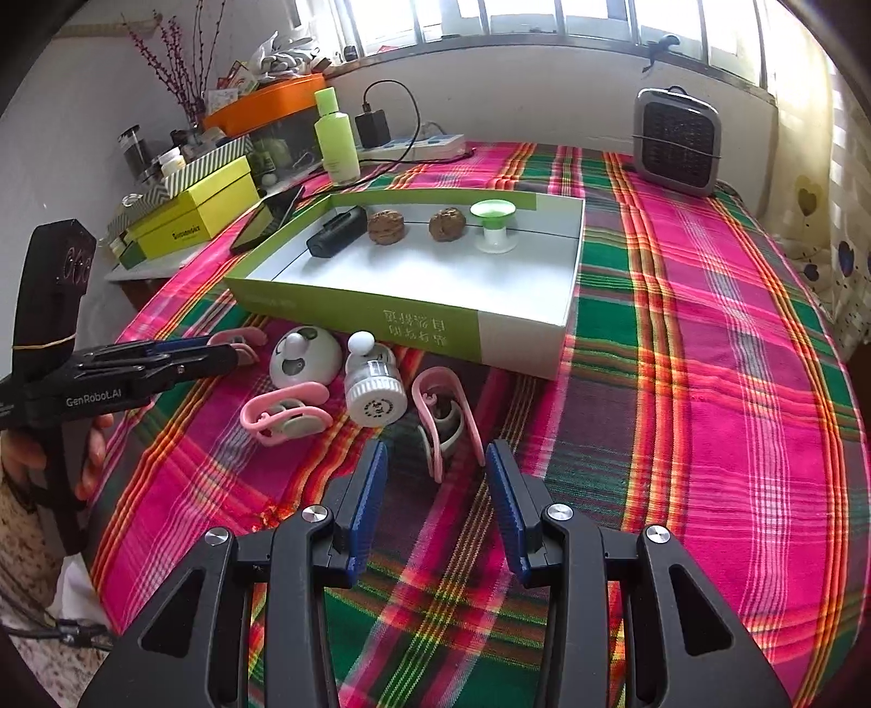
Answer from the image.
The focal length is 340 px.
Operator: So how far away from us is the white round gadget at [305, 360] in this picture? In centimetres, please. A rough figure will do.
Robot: About 17 cm.
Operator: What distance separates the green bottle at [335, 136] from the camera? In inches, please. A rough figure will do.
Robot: It's 15 in away.
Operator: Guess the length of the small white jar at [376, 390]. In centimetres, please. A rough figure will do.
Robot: It measures roughly 4 cm.
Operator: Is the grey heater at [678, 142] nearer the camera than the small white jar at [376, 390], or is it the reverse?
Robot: The small white jar is closest.
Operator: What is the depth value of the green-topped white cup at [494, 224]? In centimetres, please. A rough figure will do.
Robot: Roughly 22 cm.
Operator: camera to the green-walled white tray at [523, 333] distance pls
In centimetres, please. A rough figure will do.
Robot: I'd say 14 cm.
